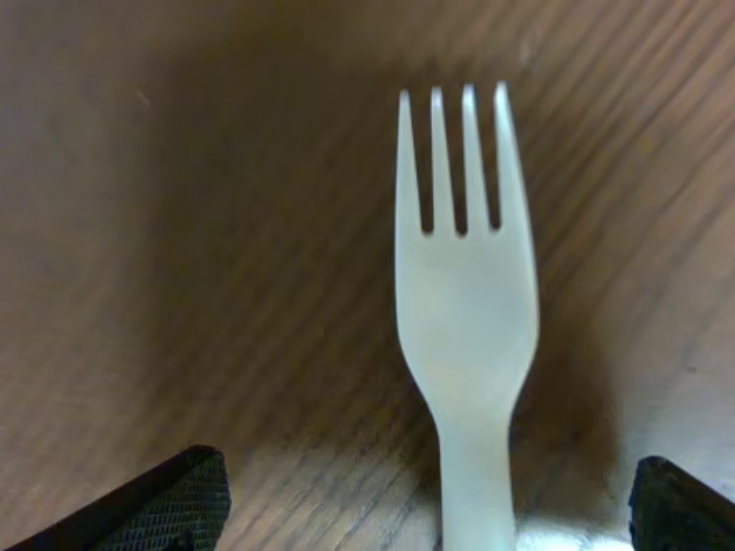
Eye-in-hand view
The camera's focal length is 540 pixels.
**Question:** Which gripper-frame move puts the fingers right at the fork at <465, 273>?
A: right by 1 cm, then down by 3 cm, then forward by 2 cm
B: right by 1 cm, then up by 3 cm, then forward by 2 cm
**Answer:** B

